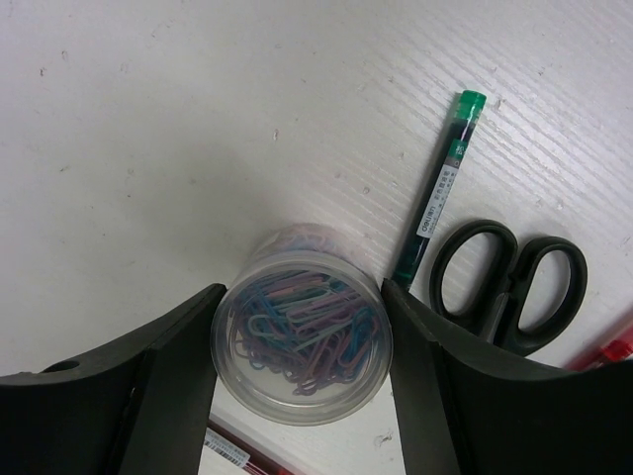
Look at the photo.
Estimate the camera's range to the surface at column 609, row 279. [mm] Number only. 169
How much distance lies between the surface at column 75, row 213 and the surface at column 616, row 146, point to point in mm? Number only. 229
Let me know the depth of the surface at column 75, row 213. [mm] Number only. 170
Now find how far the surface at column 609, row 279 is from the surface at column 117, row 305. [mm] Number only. 222
